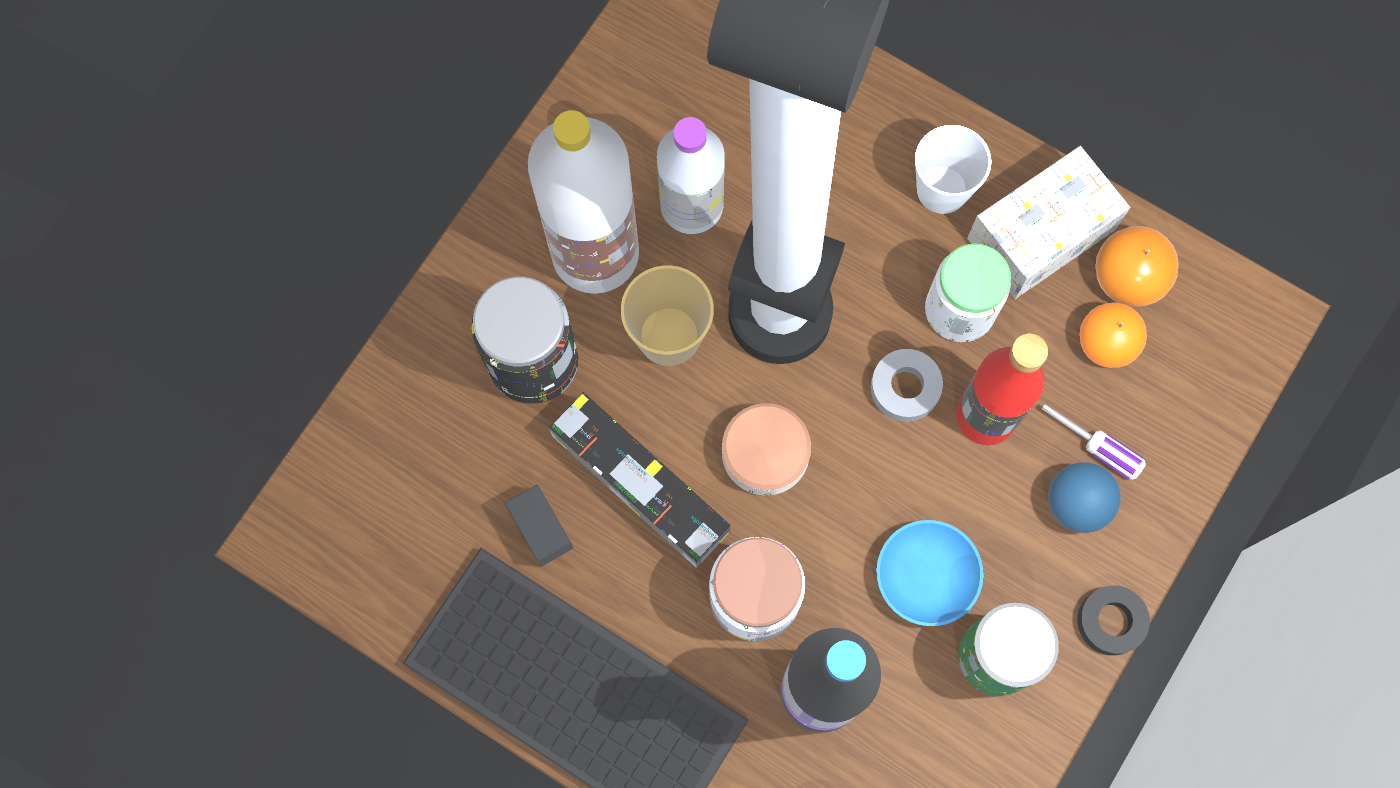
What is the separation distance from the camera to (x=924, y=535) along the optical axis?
1.622 m

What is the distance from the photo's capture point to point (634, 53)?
175.9 centimetres

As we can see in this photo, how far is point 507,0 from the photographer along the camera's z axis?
2764 millimetres

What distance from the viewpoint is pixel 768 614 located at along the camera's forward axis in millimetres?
1516

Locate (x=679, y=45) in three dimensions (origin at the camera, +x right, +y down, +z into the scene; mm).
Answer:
(-21, -361, 1761)

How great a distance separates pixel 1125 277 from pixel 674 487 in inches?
18.75

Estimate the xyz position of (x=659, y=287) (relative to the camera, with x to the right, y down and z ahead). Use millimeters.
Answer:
(-39, -103, 1642)

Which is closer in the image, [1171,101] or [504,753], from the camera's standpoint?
[504,753]

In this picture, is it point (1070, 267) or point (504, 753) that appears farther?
point (504, 753)

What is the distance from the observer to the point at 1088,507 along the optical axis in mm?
1575

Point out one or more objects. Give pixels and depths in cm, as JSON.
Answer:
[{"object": "jar", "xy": [756, 588], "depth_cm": 152.1}]

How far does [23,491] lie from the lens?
2564 millimetres

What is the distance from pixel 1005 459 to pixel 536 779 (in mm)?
1084

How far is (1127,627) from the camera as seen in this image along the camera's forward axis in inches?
63.33

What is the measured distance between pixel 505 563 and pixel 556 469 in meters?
0.105

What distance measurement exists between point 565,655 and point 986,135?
67.4cm

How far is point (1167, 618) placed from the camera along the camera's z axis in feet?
8.235

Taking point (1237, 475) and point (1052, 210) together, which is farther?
point (1237, 475)
